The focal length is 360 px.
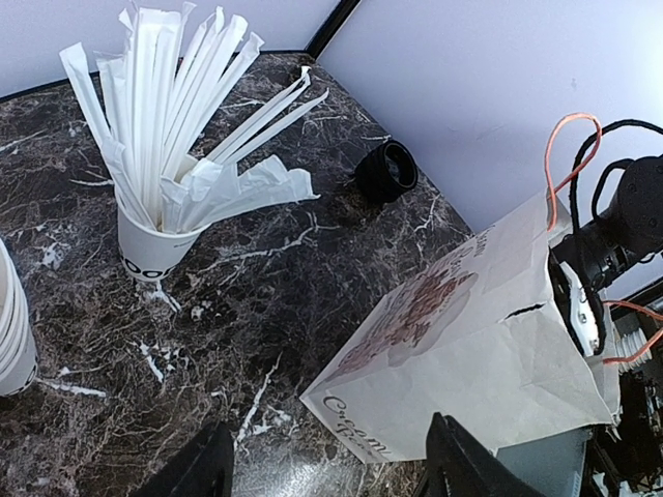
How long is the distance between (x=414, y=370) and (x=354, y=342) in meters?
0.150

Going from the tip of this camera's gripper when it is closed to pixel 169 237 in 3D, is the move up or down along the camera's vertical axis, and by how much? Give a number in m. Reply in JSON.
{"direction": "up", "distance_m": 0.063}

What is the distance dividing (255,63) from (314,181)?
30.6cm

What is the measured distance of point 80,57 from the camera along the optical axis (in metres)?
0.150

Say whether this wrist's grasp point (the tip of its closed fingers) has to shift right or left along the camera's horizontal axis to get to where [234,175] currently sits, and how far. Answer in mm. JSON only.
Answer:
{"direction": "left", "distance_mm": 41}

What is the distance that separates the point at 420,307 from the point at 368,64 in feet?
2.320

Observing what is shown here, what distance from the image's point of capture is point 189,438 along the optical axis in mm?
270

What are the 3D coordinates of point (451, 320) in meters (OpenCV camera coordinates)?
(0.092, 0.051, 0.241)

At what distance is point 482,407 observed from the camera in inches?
8.66

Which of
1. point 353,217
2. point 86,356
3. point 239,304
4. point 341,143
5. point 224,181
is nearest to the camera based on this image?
point 224,181

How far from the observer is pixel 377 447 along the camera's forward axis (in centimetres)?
31.1

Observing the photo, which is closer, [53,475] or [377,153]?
[53,475]

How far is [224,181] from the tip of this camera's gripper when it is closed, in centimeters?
11.3

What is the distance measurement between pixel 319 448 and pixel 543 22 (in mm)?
844

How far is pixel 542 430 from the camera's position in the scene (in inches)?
7.87

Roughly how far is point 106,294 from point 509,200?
80.9 centimetres

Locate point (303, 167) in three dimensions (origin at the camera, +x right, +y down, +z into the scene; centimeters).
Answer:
(-3.1, -12.8, 54.1)

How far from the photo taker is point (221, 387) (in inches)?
12.27

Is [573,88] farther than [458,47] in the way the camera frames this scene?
No

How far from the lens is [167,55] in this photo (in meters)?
0.202

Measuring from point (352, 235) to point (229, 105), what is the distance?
286 millimetres

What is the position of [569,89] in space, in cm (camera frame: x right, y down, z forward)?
(51.6, -33.5, 56.7)

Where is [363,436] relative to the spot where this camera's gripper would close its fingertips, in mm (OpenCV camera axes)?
(37, 129, 223)

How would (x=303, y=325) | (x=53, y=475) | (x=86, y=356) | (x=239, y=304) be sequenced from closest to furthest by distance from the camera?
(x=53, y=475), (x=86, y=356), (x=239, y=304), (x=303, y=325)

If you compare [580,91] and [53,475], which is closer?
[53,475]

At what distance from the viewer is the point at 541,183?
69.4cm

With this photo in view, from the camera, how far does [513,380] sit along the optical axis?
0.196m
